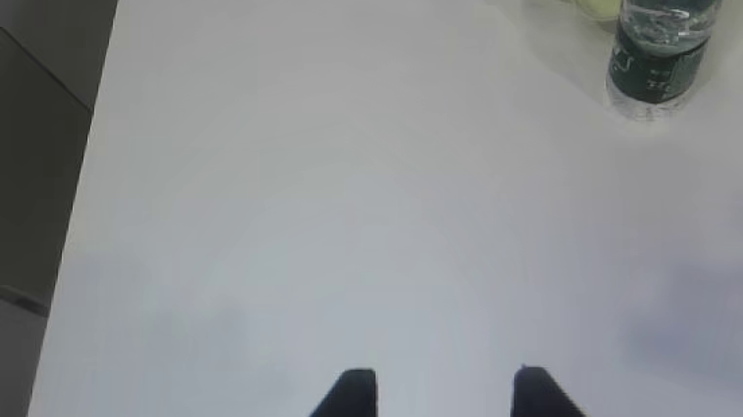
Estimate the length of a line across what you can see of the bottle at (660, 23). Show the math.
Physical span ≈ 5.6 cm
Edge pixels: (621, 12), (708, 38)
Apparent span = √((708 - 621)² + (38 - 12)²) = 91 px
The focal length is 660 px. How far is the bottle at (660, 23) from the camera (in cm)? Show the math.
Depth = focal length × physical span / apparent span = 660 × 5.6 / 91 = 40.6 cm
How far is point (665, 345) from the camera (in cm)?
42.7
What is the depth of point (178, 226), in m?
0.508
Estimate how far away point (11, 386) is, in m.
1.063
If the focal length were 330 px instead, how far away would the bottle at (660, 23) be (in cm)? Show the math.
Depth = focal length × physical span / apparent span = 330 × 5.6 / 91 = 20.3 cm
